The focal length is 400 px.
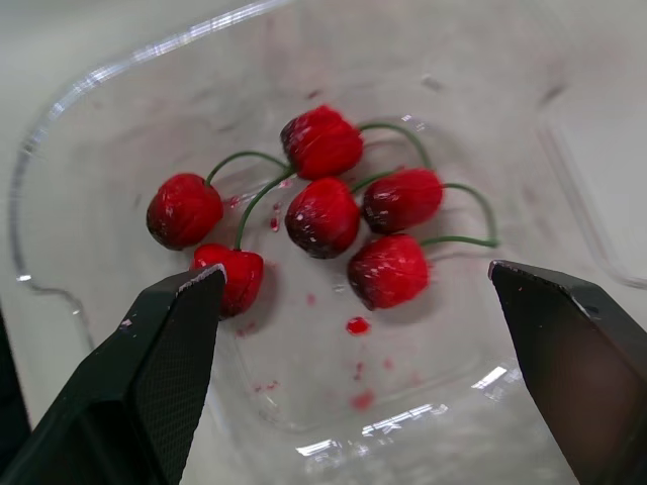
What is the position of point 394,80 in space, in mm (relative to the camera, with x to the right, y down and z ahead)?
(30, -69, 169)

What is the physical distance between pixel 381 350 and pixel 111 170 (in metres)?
0.143

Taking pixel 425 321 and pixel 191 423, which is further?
pixel 425 321

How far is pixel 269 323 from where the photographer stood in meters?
0.167

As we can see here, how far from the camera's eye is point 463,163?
162mm

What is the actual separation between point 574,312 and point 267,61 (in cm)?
16.0

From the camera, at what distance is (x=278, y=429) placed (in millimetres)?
163

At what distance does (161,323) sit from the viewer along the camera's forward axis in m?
0.067

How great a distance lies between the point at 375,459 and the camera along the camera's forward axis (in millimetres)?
156

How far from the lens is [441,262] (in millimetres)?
161

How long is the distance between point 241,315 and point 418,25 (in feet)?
0.482

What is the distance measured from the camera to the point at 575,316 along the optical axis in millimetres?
69

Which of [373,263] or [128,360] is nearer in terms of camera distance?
[128,360]

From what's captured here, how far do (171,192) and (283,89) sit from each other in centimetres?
6.8

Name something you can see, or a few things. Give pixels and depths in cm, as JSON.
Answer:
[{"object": "cherries", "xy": [324, 216], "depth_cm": 14.6}]

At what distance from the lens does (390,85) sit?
6.65 inches

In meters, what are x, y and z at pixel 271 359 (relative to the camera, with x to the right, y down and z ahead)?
(-0.022, 0.049, 0.166)
